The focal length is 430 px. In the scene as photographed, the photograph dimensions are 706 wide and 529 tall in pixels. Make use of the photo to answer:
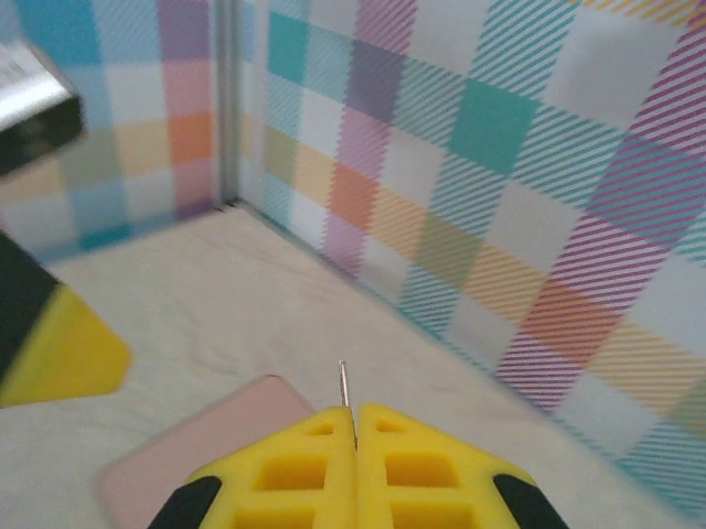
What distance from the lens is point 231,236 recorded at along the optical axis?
0.75m

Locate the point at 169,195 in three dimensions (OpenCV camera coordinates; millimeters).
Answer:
(-331, -131, 801)

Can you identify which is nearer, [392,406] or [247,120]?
[392,406]

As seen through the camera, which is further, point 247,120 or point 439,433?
point 247,120

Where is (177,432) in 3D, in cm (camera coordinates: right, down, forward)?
(-14.7, 14.3, 37.0)

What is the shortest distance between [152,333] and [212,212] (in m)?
0.38

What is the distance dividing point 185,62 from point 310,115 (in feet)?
0.74

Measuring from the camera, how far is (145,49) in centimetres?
64.0

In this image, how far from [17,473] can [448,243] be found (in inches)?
20.97

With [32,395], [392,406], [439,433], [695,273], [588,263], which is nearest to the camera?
[439,433]

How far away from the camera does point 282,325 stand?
1.989 feet

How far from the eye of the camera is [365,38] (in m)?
0.56

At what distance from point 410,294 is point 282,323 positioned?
0.653 feet

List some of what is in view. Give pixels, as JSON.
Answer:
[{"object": "key", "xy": [343, 386]}]

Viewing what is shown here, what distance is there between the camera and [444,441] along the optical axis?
74 millimetres

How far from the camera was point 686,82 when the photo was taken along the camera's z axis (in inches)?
14.44

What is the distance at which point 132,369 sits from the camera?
0.51 m

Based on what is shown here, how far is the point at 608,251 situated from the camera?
0.45 m
